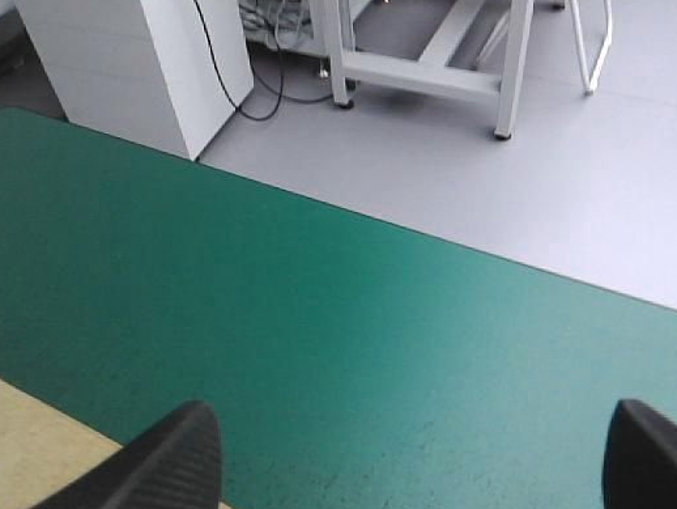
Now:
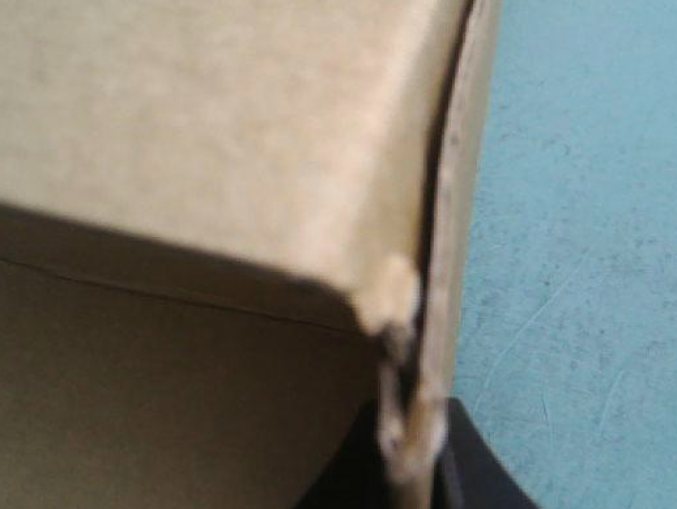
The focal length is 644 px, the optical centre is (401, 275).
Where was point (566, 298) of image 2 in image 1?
out of view
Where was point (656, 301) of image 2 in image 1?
out of view
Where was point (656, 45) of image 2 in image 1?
[548, 414]
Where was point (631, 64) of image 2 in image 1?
[532, 427]
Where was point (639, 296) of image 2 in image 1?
out of view
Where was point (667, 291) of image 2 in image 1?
out of view
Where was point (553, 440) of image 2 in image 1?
out of view
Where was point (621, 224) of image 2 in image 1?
out of view
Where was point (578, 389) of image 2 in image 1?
out of view
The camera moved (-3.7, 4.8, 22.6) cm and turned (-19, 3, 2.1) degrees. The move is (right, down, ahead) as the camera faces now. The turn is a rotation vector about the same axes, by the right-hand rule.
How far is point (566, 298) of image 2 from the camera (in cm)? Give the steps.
Same point in image 1: out of view, so can't triangulate
Depth by eye ~ 28.6 cm
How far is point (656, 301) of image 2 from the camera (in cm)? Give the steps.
Same point in image 1: out of view, so can't triangulate
Depth by eye ~ 28.7 cm
